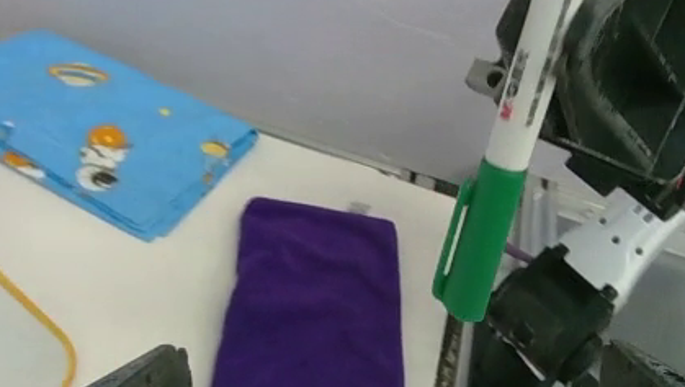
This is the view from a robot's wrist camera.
How far away does point column 33, row 28 sit from the point where this was shot? [cm] Leave out the unit.
=> 85.1
From the camera's point of view, which is nearer: point column 62, row 291 or point column 640, row 222?
=> point column 640, row 222
How far from point column 62, row 291 is point column 290, row 28? [cm] Leave out the unit.
=> 36.3
Estimate the camera's range to point column 290, row 28. [cm] Leave out the unit.
=> 77.7
Can you measure point column 546, row 373 to point column 640, row 222? [cm] Leave out the unit.
=> 12.7
What distance is there between point column 592, row 265 and point column 33, row 28? [cm] Leave out the unit.
=> 68.1
Along the viewing direction, how far away is point column 546, row 373? [cm] Leave out the unit.
=> 48.8
